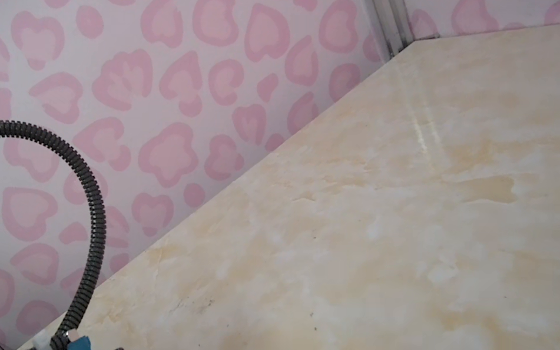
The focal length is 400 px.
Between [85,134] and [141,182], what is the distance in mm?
102

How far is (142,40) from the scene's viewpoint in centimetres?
50.8

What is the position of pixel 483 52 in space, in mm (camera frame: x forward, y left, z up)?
(504, -204, 120)

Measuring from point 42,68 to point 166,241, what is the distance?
0.259 meters

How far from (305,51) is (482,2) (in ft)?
0.689

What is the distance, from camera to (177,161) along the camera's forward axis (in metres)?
0.562

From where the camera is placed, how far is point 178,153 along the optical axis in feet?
1.838

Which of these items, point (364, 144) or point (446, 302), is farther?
point (364, 144)

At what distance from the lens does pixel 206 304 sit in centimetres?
34.2

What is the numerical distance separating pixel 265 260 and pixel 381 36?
1.460ft

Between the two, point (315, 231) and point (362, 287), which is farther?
point (315, 231)

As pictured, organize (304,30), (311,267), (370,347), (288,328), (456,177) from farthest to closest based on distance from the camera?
(304,30) > (456,177) > (311,267) > (288,328) > (370,347)

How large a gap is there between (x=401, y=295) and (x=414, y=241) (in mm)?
46

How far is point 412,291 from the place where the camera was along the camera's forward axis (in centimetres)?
27.6

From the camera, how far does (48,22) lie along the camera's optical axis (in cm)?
44.5

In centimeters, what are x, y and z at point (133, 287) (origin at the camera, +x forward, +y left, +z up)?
(41.0, 16.3, -11.8)

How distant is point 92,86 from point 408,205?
390mm

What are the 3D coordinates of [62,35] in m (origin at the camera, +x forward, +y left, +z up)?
(0.456, 0.273, 0.166)

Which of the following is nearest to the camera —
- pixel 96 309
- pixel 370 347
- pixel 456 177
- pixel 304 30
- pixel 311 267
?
pixel 370 347

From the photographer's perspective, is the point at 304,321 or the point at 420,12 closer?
the point at 304,321

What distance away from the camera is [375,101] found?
523mm

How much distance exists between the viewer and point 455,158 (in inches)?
14.65

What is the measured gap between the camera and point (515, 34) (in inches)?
19.91
